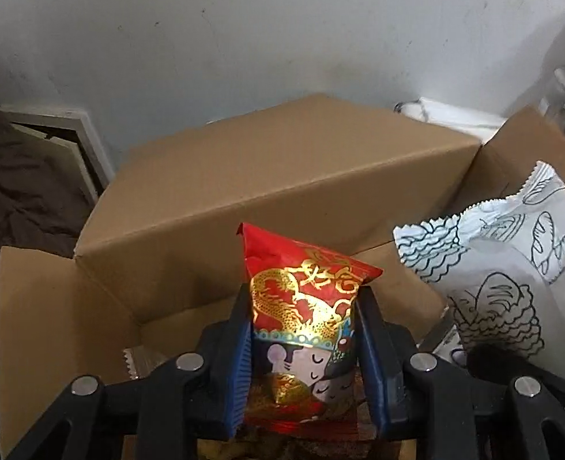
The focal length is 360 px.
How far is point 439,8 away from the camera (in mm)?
275

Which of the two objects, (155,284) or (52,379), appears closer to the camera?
(52,379)

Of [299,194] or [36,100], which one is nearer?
[299,194]

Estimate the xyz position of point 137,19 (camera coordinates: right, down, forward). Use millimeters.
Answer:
(-196, -270, 374)

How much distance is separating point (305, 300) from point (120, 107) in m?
0.533

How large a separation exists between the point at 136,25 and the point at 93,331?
40.7cm

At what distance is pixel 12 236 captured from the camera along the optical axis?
1.518ft

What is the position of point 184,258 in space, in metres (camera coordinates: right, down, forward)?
(-0.049, 0.015, 0.171)

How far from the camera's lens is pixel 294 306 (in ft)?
0.337

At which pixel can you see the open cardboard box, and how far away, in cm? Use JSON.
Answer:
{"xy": [246, 181], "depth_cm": 17.4}

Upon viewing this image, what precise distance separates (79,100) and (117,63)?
14.0cm

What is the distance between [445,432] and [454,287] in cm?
6.6

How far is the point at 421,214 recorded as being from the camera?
0.214 meters

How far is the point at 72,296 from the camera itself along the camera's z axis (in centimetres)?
13.9

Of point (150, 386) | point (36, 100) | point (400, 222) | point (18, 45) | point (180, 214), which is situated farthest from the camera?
point (36, 100)

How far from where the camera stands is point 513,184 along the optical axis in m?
0.156

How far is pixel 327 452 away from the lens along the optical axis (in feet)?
0.410

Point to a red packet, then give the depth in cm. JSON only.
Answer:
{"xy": [305, 301], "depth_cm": 10.4}

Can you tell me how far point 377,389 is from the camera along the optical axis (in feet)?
0.231
